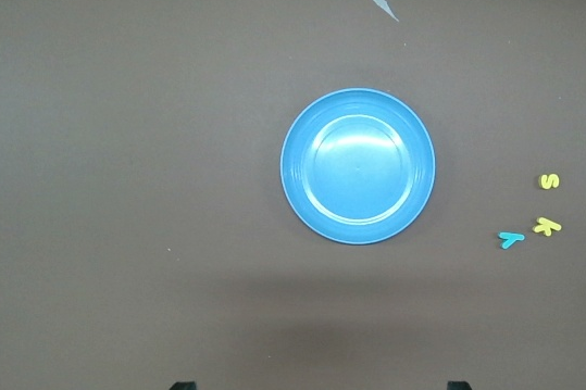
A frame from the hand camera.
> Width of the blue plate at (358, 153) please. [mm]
around 196 millimetres
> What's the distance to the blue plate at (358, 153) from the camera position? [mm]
around 552 millimetres
